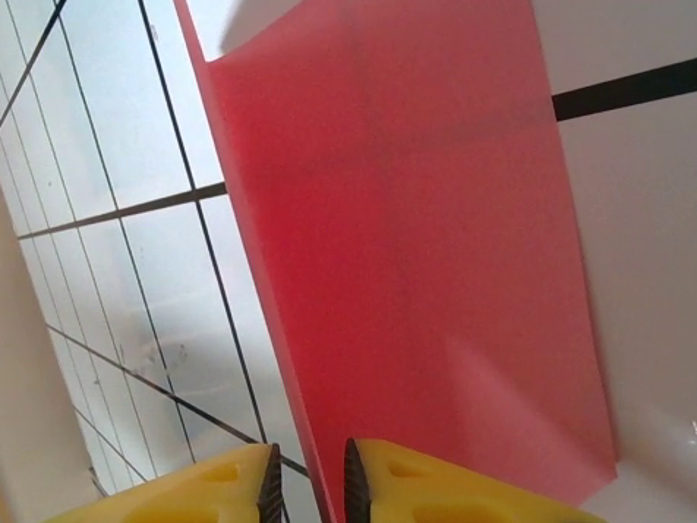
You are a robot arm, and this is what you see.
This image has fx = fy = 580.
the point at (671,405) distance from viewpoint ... 3.5 inches
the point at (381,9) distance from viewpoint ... 4.3 inches
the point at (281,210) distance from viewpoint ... 6.3 inches
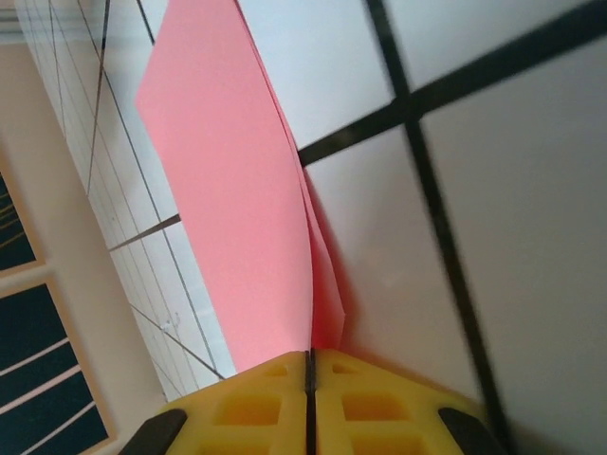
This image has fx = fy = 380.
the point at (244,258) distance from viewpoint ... 5.1 inches
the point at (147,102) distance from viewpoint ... 6.3 inches
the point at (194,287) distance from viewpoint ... 8.3 inches
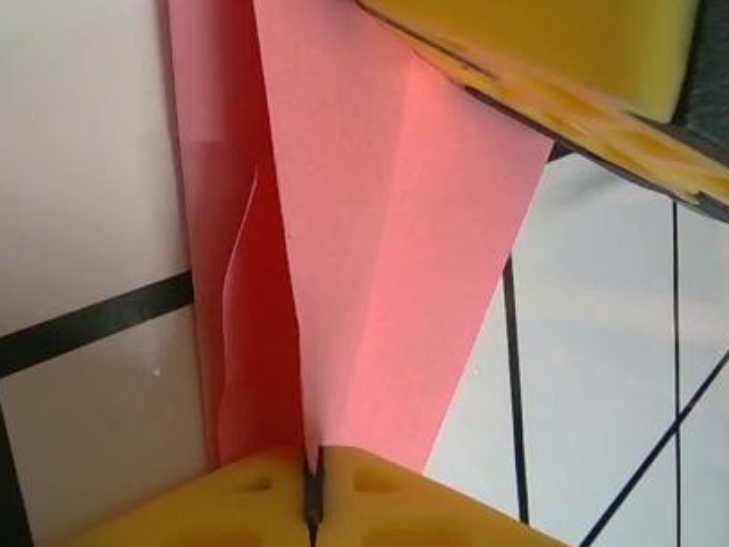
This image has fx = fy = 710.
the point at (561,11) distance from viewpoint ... 2.7 inches
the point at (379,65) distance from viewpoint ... 3.7 inches
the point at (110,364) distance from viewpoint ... 3.0 inches
